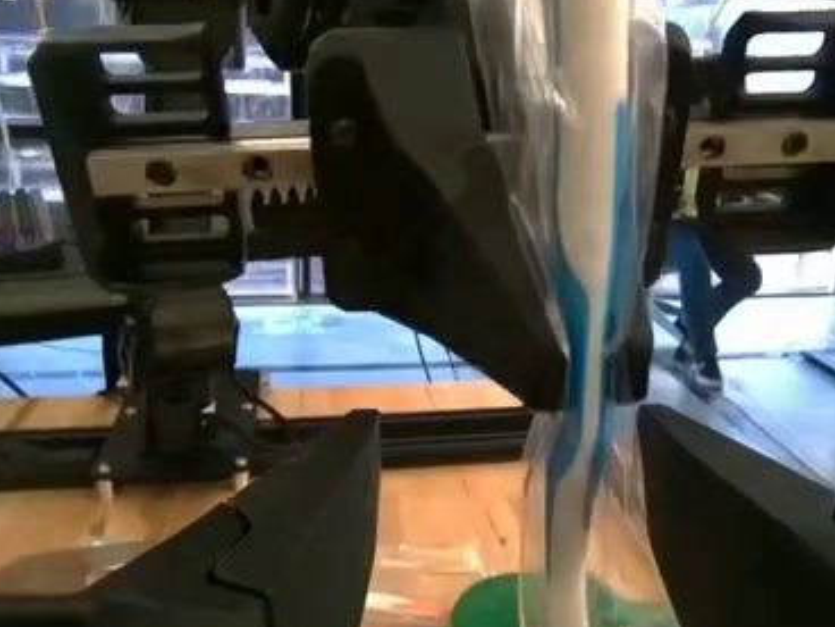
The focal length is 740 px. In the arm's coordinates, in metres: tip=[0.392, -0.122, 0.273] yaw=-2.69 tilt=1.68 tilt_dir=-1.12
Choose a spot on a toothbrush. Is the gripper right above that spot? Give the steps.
Toothbrush: at (584, 307)
Spot straight below the gripper: (520, 431)
Offset right in the image ≈ 0.007 m
Offset up in the image ≈ -0.003 m
Image right, in the arm's axes = (cos(yaw), sin(yaw)) = (cos(-2.69), sin(-2.69)) = (-0.900, -0.436)
Image up, in the arm's axes = (-sin(yaw), cos(yaw)) = (0.436, -0.900)
Move = offset right * image right + offset up * image up = 0.007 * (-0.900, -0.436) + (-0.003) * (0.436, -0.900) = (-0.008, 0.000) m
New position = tip + move = (0.392, -0.122) + (-0.008, 0.000) = (0.384, -0.122) m
Length of the move = sqrt((-0.008)^2 + 0.000^2) = 0.008 m
Lined up (within 0.02 m)? 0.008 < 0.02, so yes
